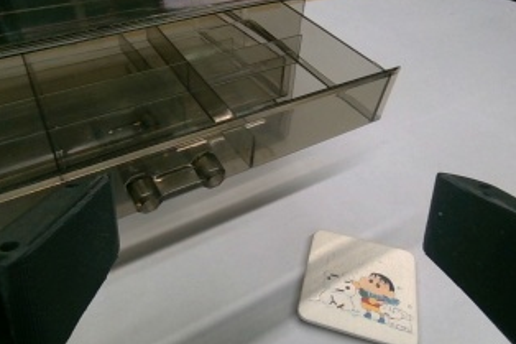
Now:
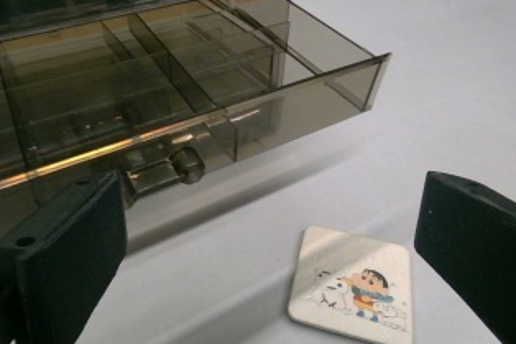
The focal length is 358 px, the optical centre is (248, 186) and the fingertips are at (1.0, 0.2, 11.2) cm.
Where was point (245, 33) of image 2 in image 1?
[259, 45]
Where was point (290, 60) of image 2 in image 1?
[301, 70]
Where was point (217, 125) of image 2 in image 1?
[233, 132]
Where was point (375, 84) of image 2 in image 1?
[384, 96]
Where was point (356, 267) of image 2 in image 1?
[363, 270]
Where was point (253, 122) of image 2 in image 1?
[267, 130]
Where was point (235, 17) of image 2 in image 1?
[248, 28]
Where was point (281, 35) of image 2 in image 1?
[293, 47]
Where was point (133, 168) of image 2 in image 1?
[158, 172]
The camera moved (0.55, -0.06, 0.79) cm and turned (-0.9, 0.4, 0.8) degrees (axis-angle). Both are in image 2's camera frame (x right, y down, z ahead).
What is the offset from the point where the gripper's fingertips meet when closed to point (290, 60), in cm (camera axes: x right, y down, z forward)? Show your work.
Match in image 1: (301, 70)
Lens distortion: small
Corrected for the turn = (301, 70) rotated by (0.9, -0.4, -0.8) degrees = (297, 63)
Shift in x = 297 - 290 = 7 px, too small to triangulate
Depth by eye ≈ 20.5 cm
Right of the camera = (x - centre x) * depth / focal length = (290 - 248) * 20.5 / 358 = 2.4 cm
Down from the camera = (y - centre y) * depth / focal length = (60 - 186) * 20.5 / 358 = -7.2 cm
From the fingertips = (right, down, depth) - fingertips = (2.4, -7.2, 20.5) - (1.0, 0.2, 11.2) = (1.4, -7.4, 9.3) cm
If I closed now, would that point be between the fingertips? no
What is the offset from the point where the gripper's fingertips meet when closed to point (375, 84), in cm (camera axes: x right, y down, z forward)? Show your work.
Match in image 1: (384, 96)
Lens distortion: small
Corrected for the turn = (384, 96) rotated by (0.9, -0.4, -0.8) degrees = (380, 88)
Shift in x = 380 - 375 = 5 px, too small to triangulate
Depth by eye ≈ 16.2 cm
Right of the camera = (x - centre x) * depth / focal length = (375 - 248) * 16.2 / 358 = 5.7 cm
Down from the camera = (y - centre y) * depth / focal length = (84 - 186) * 16.2 / 358 = -4.6 cm
From the fingertips = (right, down, depth) - fingertips = (5.7, -4.6, 16.2) - (1.0, 0.2, 11.2) = (4.7, -4.8, 5.0) cm
If I closed now, would that point be between the fingertips? no
